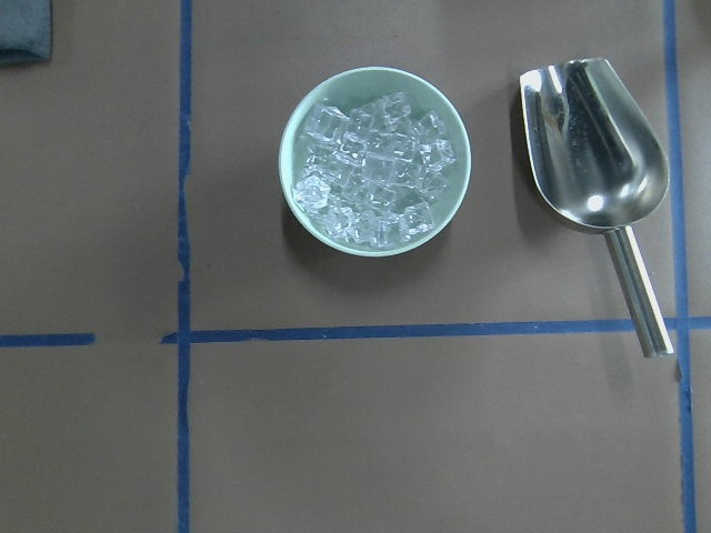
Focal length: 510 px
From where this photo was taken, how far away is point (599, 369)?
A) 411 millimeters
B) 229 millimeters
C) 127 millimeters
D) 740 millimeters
A)
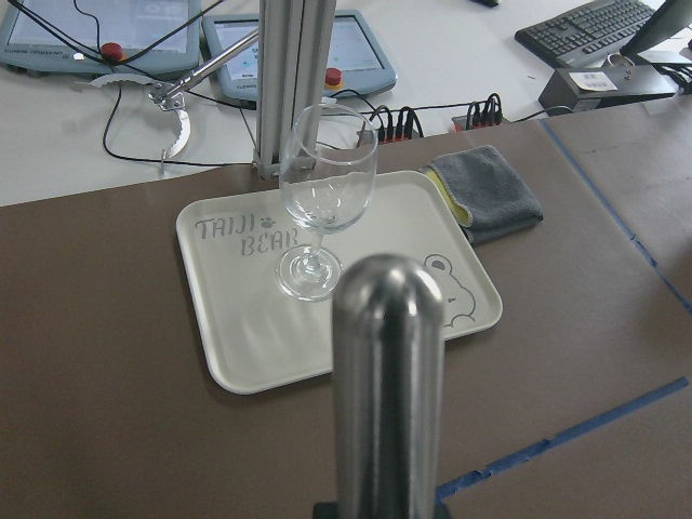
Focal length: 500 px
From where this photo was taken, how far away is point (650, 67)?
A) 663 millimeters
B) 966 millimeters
B)
